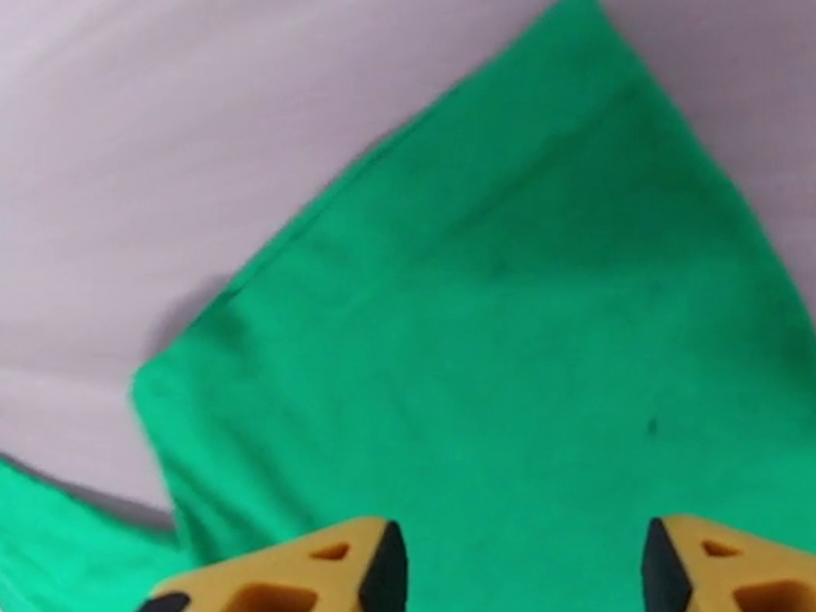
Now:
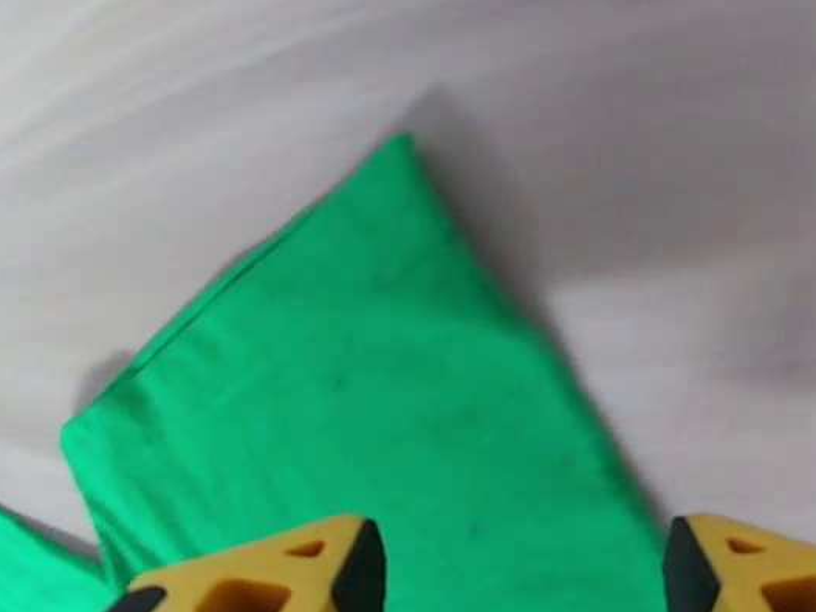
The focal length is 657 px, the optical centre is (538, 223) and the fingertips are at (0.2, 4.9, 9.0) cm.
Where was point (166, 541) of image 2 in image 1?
[260, 494]
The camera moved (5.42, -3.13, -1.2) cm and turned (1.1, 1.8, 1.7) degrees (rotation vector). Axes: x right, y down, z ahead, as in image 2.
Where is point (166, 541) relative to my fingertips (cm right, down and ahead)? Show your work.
In image 1: (260, 494)
Lens distortion: too large to triangulate
Depth: about 15.9 cm
Right of the camera: about -11.7 cm
Down from the camera: about 10.0 cm
From the fingertips = (right, down, depth) - fingertips = (-11.7, 10.0, 15.9) - (0.2, 4.9, 9.0) = (-11.9, 5.1, 6.9) cm
Is that point where the fingertips would close? no
